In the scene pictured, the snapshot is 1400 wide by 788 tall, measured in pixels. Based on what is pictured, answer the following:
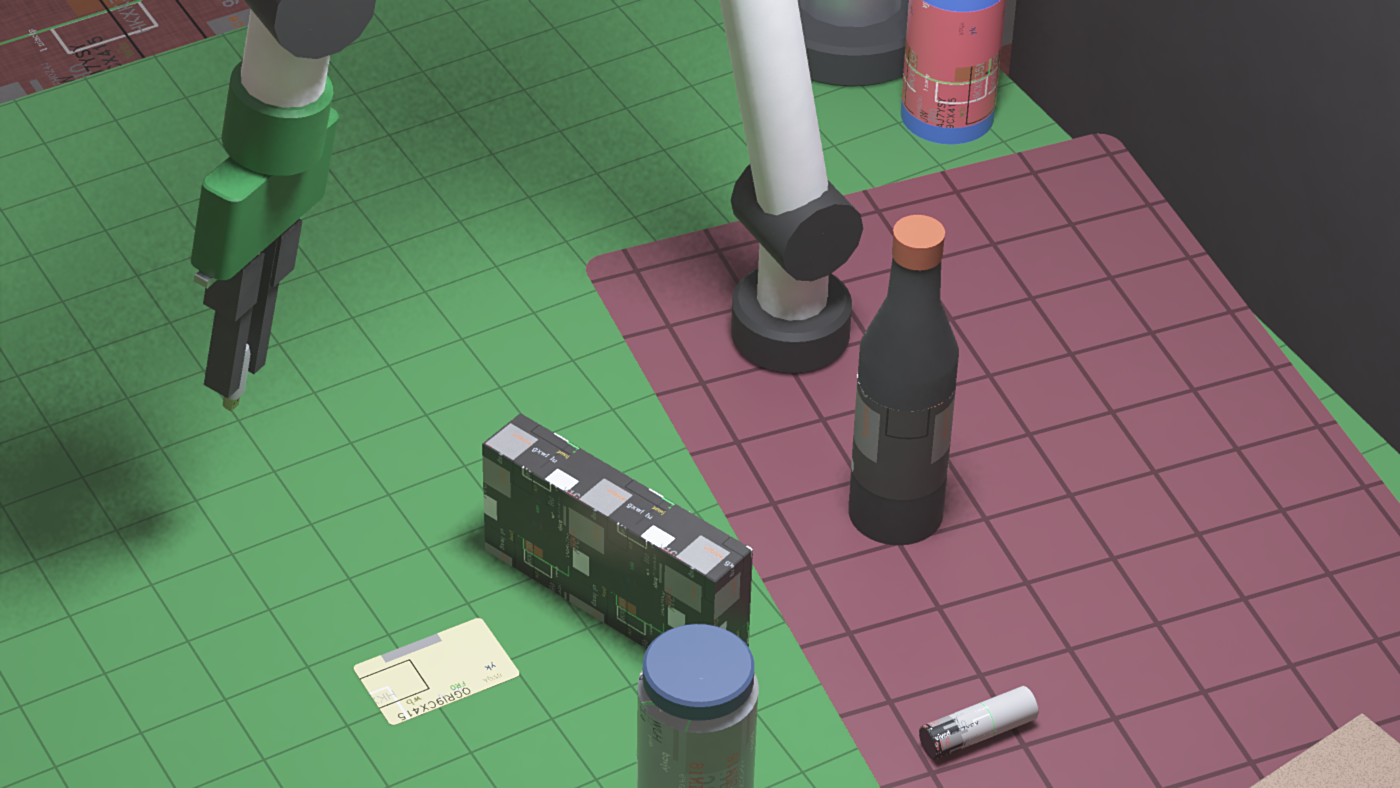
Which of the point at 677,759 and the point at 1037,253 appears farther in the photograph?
the point at 1037,253

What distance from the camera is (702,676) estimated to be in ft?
6.196

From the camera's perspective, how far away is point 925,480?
2.134m

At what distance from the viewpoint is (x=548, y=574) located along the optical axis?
2.125m

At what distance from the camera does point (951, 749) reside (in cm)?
203.2

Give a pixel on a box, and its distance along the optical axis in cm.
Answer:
(608, 539), 206.2 cm

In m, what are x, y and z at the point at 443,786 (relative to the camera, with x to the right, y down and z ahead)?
(-0.149, 0.228, 2.017)

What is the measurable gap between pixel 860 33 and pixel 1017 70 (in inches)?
21.75

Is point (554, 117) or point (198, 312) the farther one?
point (554, 117)

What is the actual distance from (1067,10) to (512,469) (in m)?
0.999

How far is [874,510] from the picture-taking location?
2154mm

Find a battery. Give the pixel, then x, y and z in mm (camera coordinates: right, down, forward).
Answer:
[978, 722], at (163, 192, 2036)

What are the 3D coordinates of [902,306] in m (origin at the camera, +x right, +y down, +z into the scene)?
(0.120, -0.052, 2.054)

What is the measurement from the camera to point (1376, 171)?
2.602m

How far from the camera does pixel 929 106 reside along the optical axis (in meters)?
2.444

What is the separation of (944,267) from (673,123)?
240 millimetres

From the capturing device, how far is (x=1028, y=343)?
2.309 meters

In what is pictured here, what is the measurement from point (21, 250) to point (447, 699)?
508 mm

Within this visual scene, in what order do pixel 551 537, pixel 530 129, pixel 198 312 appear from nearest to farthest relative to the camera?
pixel 551 537 → pixel 198 312 → pixel 530 129
